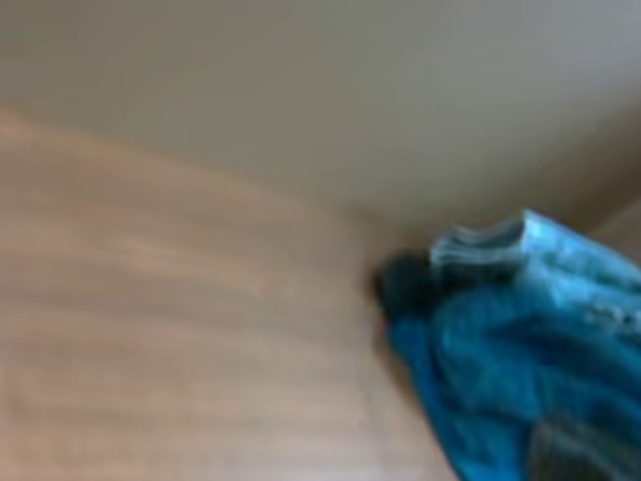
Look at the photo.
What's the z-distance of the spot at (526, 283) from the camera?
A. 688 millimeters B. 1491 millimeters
A.
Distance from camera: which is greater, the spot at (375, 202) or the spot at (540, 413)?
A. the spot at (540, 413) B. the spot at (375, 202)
B.
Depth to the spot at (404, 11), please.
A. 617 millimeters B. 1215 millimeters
A.
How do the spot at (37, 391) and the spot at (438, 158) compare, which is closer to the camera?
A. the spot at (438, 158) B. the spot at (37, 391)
B.
